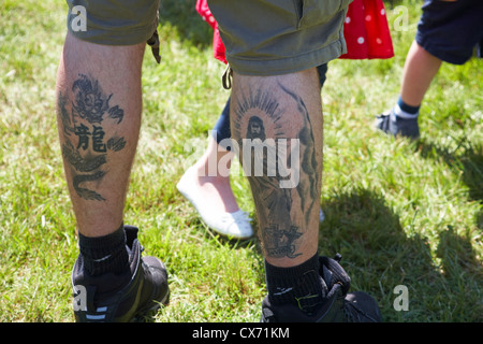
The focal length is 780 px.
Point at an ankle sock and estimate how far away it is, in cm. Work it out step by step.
Pixel: (296, 284)
Endpoints: (266, 282), (323, 286)
Size in pixels = sqrt((323 - 266)^2 + (286 - 282)^2) = 57 px
Physical size ≈ 8.6 cm
Distance from the camera = focal length * physical size / size in pixels = 780 * 8.6 / 57 = 117.7 cm
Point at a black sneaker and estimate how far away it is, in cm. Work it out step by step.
Pixel: (330, 303)
Endpoints: (262, 311), (369, 296)
Size in pixels = sqrt((369 - 262)^2 + (311 - 296)^2) = 108 px
Physical size ≈ 16.9 cm
Distance from the camera = focal length * physical size / size in pixels = 780 * 16.9 / 108 = 122.1 cm
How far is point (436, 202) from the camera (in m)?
1.576
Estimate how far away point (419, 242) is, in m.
1.475
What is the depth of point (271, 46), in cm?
104.2
